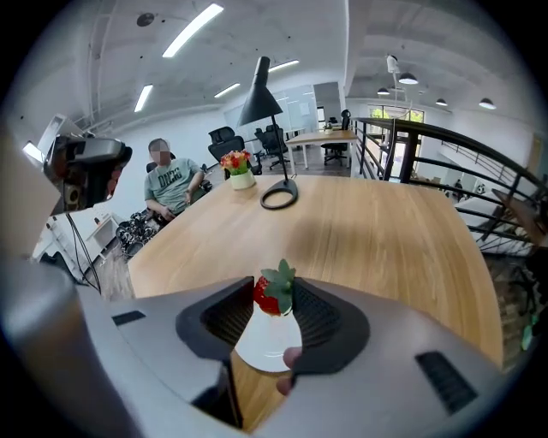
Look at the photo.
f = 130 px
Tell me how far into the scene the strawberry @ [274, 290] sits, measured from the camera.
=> roughly 101 mm
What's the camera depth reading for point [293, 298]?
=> roughly 99 mm
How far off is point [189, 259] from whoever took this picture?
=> roughly 332 mm
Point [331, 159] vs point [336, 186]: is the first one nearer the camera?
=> no
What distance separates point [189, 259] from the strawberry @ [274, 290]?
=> roughly 351 mm
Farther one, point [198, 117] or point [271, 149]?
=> point [198, 117]
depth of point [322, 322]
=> roughly 64 mm
